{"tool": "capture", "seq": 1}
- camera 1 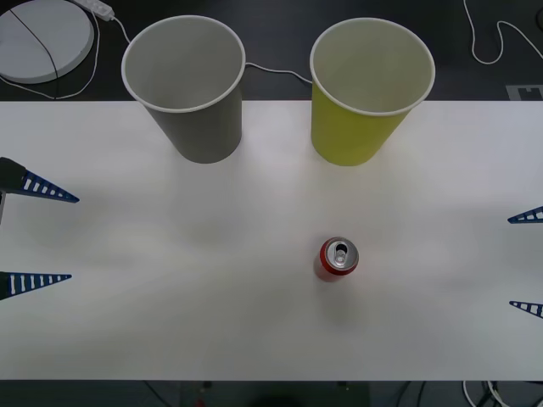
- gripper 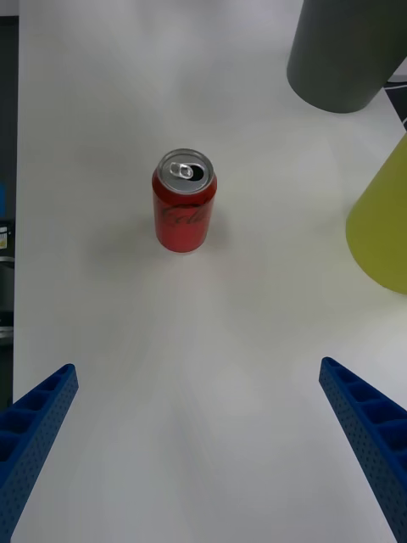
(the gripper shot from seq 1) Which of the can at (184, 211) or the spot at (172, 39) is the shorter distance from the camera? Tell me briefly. The can at (184, 211) is nearer.
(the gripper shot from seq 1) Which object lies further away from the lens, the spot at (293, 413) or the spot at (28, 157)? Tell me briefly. The spot at (28, 157) lies farther out.
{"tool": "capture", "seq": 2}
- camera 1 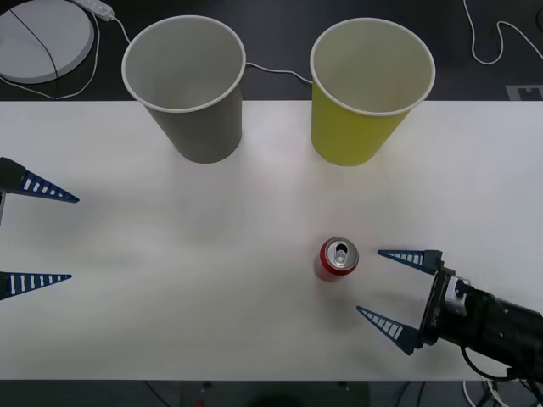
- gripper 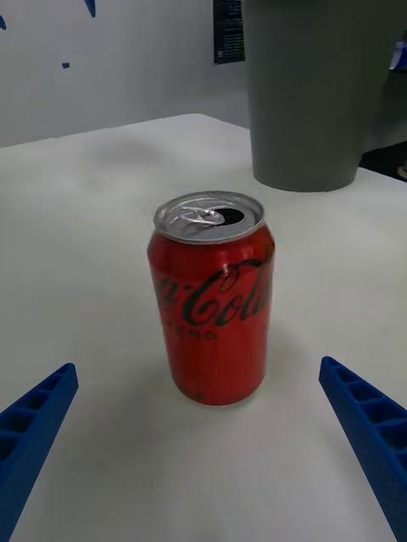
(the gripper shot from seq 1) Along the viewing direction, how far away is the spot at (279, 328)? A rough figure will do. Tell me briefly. Roughly 40 centimeters from the viewpoint.
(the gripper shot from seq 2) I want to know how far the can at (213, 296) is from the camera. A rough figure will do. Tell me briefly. Close to 16 centimeters.
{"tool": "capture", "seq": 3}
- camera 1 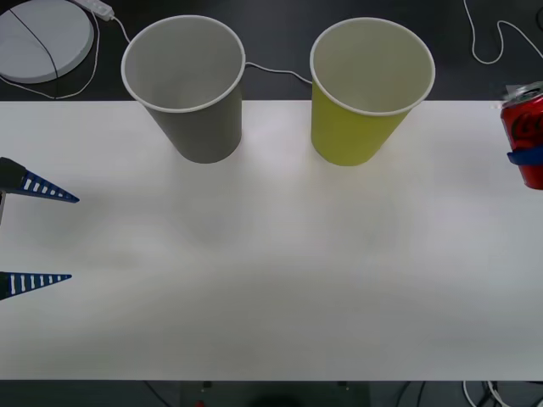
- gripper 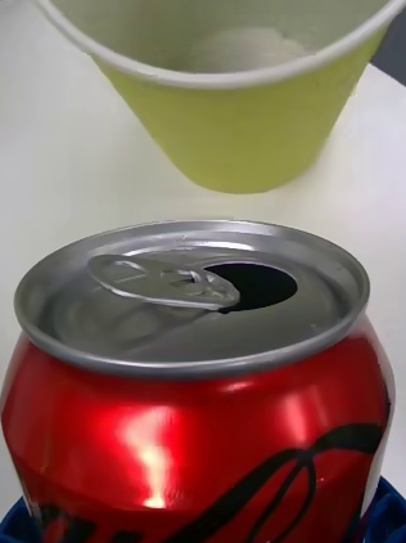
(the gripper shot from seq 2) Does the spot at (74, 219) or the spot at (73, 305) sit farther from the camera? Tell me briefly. the spot at (74, 219)
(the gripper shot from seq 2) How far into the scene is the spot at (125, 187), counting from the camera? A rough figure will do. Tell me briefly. It's 54 centimeters away.
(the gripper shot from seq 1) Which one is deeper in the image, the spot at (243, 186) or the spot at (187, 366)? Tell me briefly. The spot at (243, 186), I'd say.
